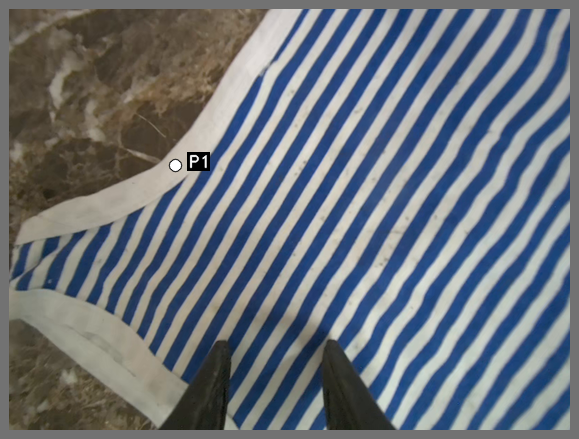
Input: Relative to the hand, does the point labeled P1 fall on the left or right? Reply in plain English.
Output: That's left.
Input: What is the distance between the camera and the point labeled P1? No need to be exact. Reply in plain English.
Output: 11 centimetres from the camera.
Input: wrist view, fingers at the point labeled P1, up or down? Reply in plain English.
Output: It has to go up to point at the point labeled P1.
